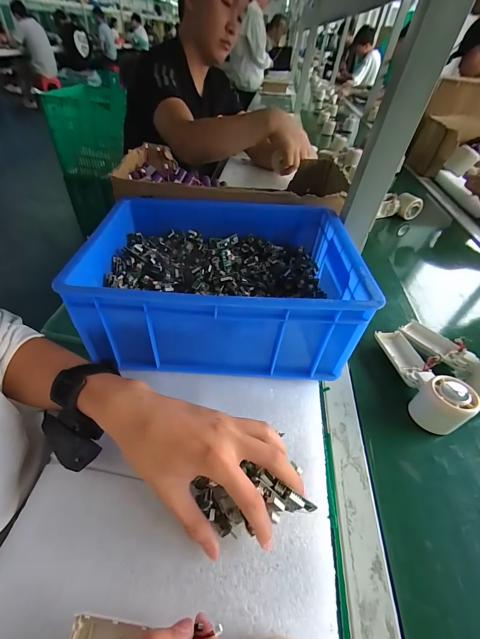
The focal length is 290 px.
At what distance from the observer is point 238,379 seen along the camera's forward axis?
1.184 feet

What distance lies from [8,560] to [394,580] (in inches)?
13.18

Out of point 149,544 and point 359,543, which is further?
point 359,543

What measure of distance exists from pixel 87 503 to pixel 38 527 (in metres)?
0.041

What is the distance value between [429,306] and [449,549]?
3.135ft

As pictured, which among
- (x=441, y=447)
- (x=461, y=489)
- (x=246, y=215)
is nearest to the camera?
(x=461, y=489)

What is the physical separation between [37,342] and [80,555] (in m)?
0.210

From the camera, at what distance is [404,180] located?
1256 millimetres

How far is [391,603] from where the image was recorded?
236 millimetres

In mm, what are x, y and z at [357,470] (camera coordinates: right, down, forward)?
(132, 175, 322)

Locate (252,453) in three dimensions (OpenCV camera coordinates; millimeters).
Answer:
(9, 110, 223)

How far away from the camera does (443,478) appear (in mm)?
329

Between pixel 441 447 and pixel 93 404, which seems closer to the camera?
pixel 93 404

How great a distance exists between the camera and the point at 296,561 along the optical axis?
0.732ft

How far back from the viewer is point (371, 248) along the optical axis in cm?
96.6

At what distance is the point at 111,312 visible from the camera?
0.301 metres

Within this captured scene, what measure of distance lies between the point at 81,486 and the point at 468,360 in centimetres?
52.3

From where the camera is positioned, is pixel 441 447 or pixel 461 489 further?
pixel 441 447

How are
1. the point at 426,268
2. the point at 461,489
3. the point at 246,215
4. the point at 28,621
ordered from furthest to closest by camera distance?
the point at 426,268, the point at 246,215, the point at 461,489, the point at 28,621

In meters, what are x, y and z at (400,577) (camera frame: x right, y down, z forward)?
(0.146, 0.239, 0.253)

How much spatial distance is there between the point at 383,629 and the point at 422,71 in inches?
20.65

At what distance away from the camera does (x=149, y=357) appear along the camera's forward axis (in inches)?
13.98

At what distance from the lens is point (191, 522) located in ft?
0.683
